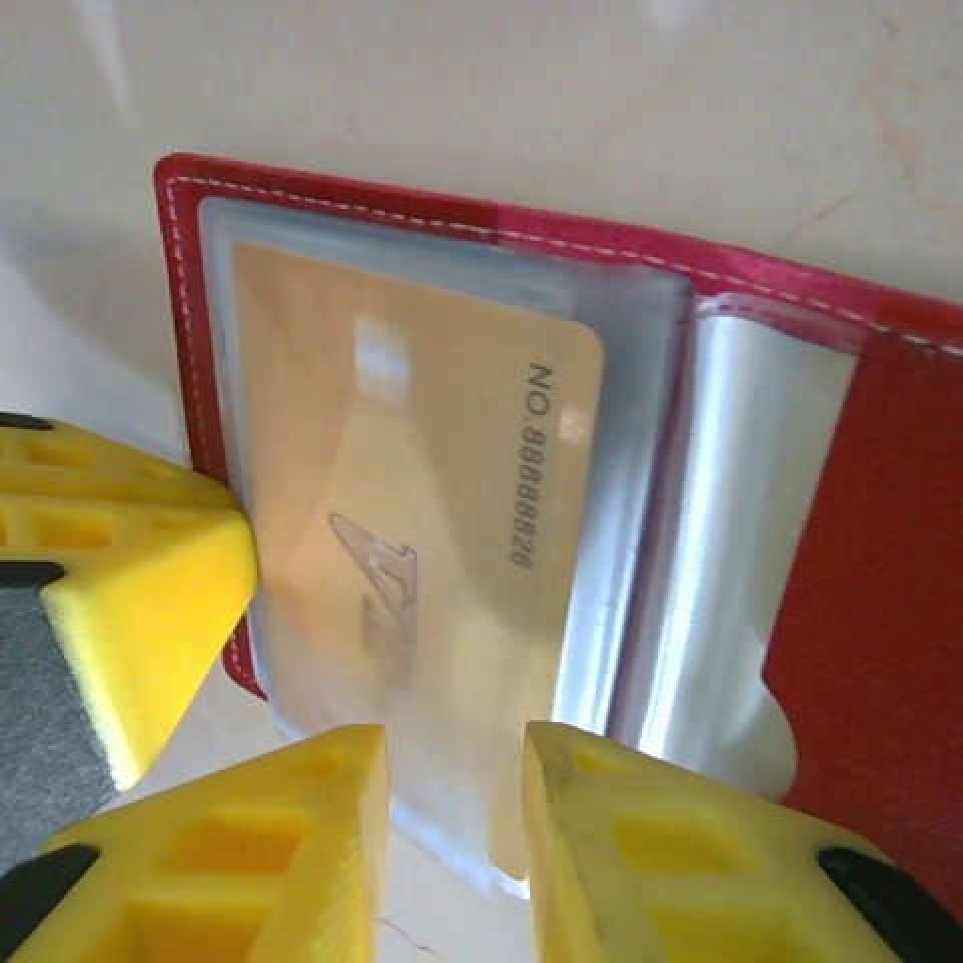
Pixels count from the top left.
**Question:** What is the depth gap between the gripper fingertips and the orange-yellow credit card at (390, 522), along the approach direction only in cm? Roughly is fine.
**Answer:** approx. 2 centimetres

**Question:** Looking at the wrist camera feed, what's the up/down separation between the orange-yellow credit card at (390, 522) and the gripper's pointing line in cm? Roughly is fine.
**Answer:** up 2 centimetres

**Question:** For the fingertips to meet the open red card holder at (931, 602), what sideways, vertical and forward/back shift is required in cm? Roughly is fine.
**Answer:** right 4 centimetres, up 3 centimetres and back 1 centimetre

